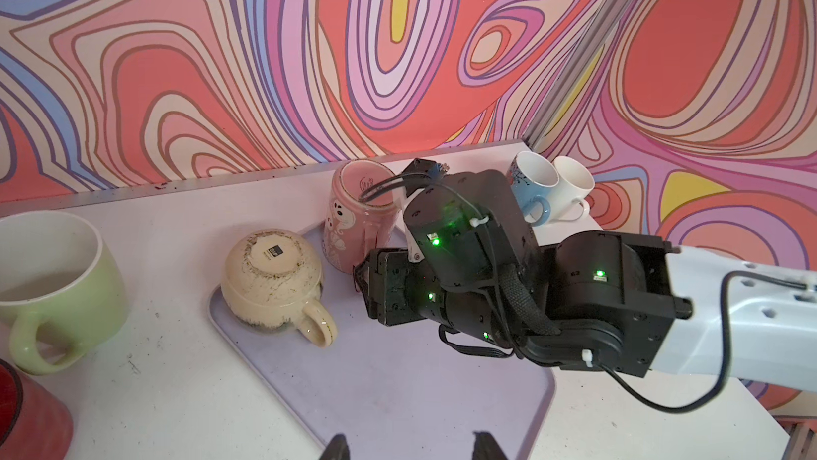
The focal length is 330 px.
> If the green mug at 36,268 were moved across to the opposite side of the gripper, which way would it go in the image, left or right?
Right
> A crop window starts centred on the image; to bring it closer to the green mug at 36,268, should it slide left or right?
Left
